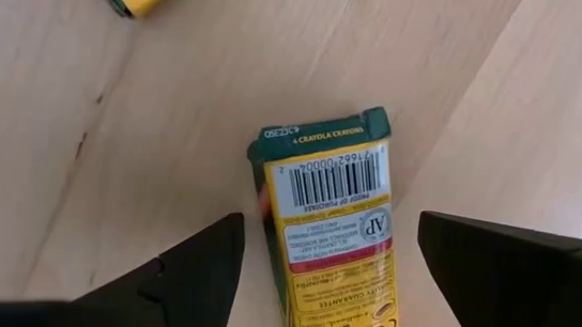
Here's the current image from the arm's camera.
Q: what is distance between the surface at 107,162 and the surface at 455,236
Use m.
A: Roughly 0.091 meters.
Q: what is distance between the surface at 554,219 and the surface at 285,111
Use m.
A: Roughly 0.111 meters.
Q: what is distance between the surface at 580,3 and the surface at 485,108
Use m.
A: Roughly 0.043 meters.
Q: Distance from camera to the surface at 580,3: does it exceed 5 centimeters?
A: yes
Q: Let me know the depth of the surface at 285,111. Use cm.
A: 9.8 centimeters.
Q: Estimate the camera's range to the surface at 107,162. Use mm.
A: 93 millimeters or so.
